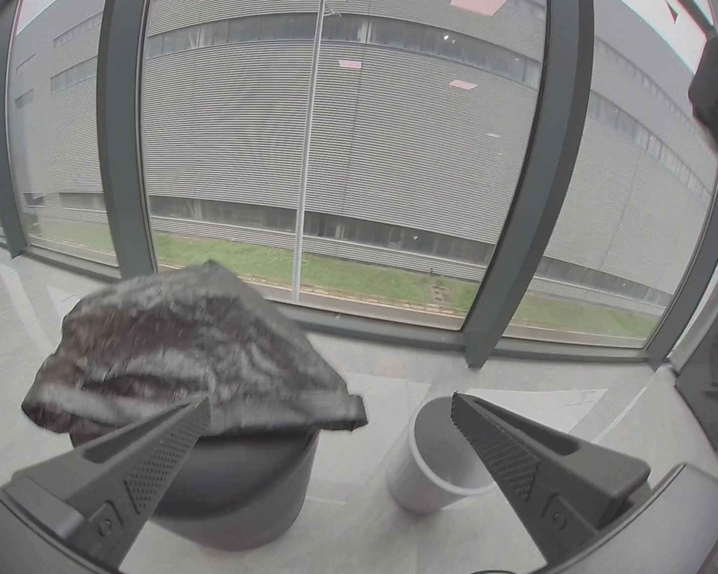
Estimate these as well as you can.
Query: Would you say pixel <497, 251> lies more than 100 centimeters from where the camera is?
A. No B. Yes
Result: A
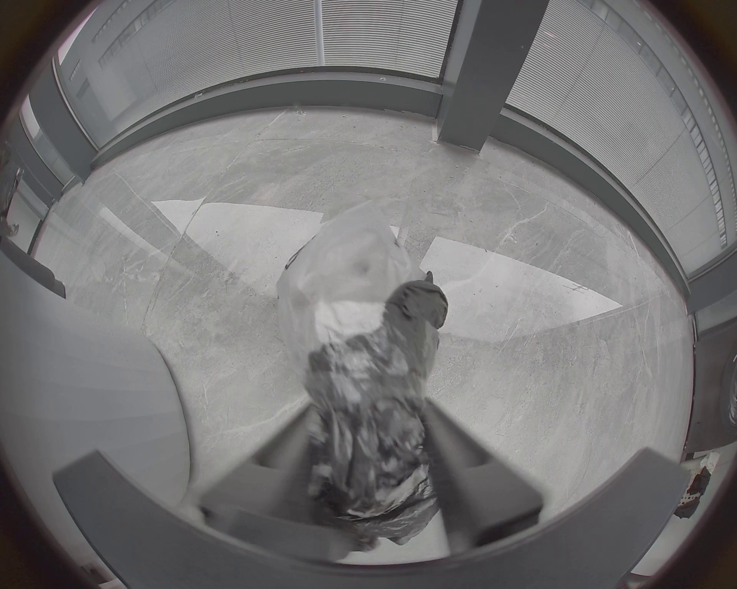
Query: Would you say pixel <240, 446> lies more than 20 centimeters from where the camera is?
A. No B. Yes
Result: A
